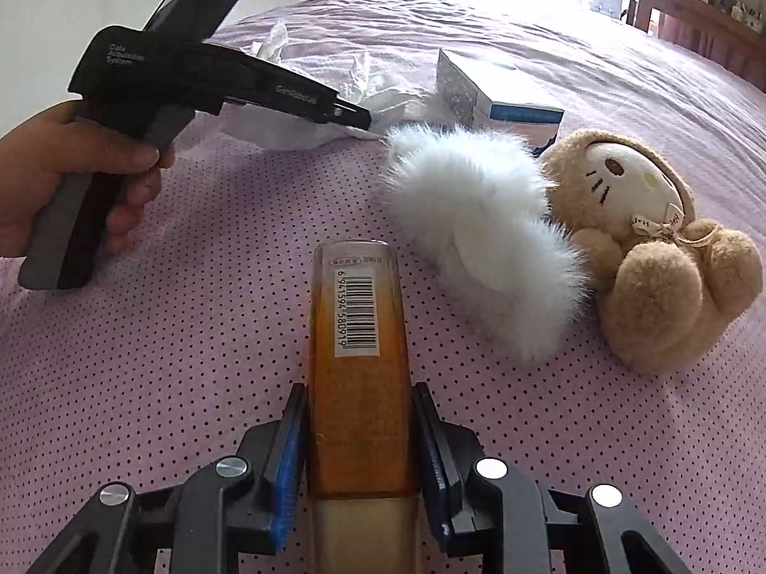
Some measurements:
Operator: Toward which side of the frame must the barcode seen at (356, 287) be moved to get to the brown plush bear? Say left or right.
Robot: Right.
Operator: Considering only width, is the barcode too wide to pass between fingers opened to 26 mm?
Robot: No.
